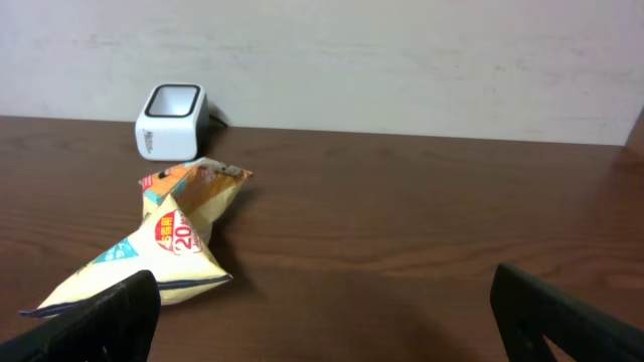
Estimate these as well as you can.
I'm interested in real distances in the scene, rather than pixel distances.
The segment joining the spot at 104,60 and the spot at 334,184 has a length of 0.46 m.
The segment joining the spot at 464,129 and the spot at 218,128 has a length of 0.45 m.
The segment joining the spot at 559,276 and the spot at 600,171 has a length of 0.30 m.
